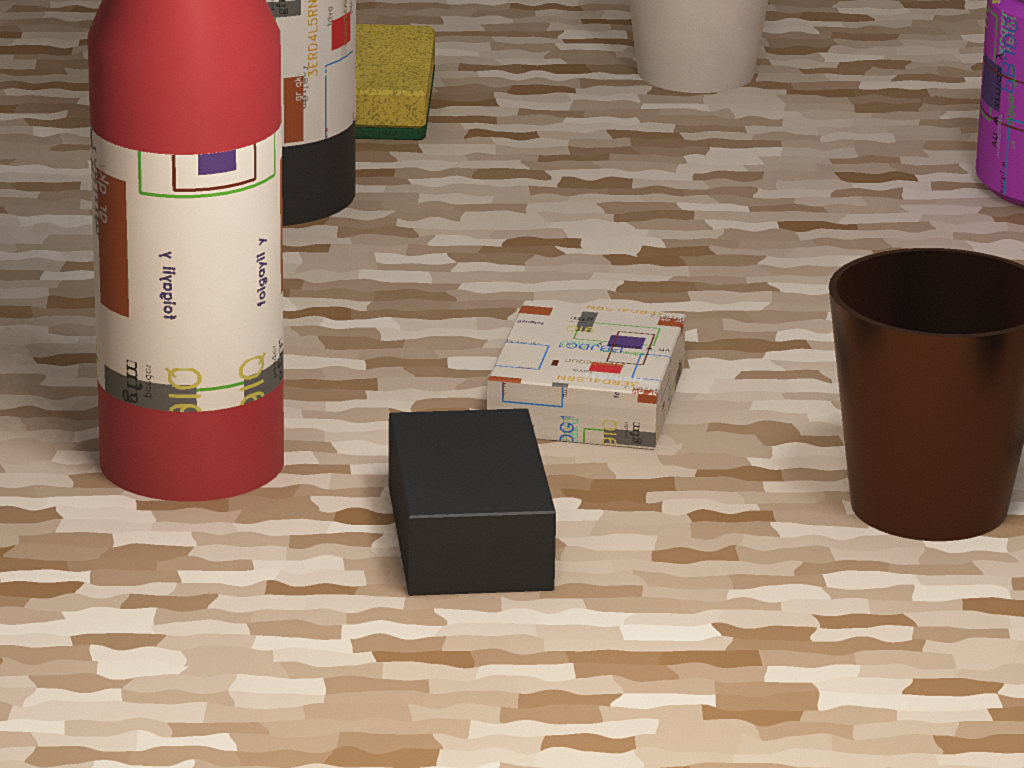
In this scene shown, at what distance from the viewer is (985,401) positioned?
5.153ft

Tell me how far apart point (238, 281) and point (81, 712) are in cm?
21.1

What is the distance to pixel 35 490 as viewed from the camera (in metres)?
1.632

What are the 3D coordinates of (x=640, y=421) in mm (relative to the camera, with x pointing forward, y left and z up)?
(1671, -53, -16)

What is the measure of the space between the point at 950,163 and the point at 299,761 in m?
0.667

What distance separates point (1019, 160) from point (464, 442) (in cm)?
43.1

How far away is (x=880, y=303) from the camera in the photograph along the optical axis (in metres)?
1.631

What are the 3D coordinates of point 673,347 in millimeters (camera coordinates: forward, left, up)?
(1710, -69, 16)

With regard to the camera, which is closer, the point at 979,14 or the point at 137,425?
the point at 137,425

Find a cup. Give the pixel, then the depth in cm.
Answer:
(930, 388), 156.5 cm

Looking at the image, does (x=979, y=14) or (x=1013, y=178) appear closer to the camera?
(x=1013, y=178)

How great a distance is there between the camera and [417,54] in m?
2.039

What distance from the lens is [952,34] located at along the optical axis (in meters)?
2.157

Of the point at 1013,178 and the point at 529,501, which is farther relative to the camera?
the point at 1013,178

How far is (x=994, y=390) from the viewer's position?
5.149 ft

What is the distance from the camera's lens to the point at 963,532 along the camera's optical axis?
160.3cm

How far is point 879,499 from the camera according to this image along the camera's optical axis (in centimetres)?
160.3

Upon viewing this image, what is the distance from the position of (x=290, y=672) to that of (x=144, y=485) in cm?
16.1
